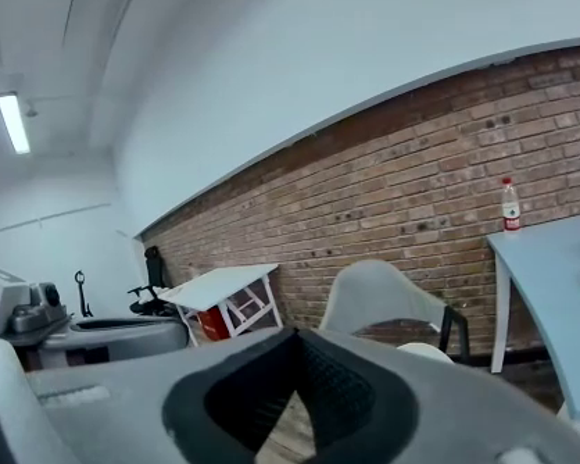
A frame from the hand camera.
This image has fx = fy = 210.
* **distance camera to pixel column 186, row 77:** 130.6 cm.
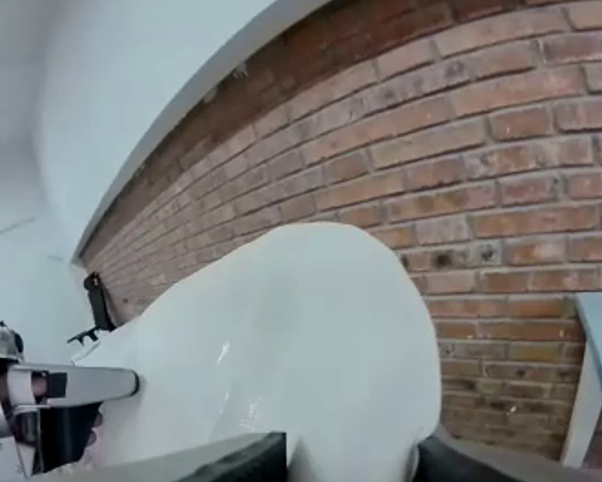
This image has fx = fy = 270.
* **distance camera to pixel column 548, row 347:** 42.2 cm.
